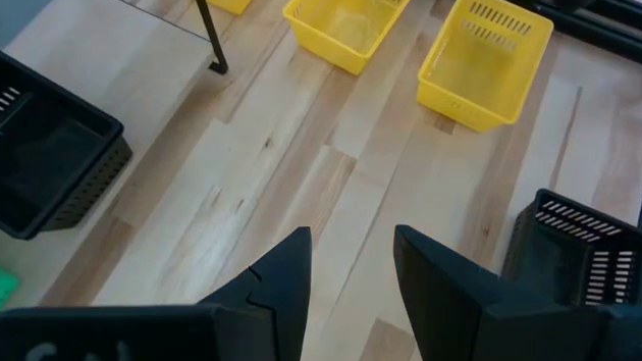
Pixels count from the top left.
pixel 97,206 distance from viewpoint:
312 mm
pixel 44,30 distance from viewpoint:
373 mm
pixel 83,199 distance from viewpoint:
292 mm
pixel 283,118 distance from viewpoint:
396 mm
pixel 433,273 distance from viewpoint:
76 mm
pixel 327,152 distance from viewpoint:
386 mm
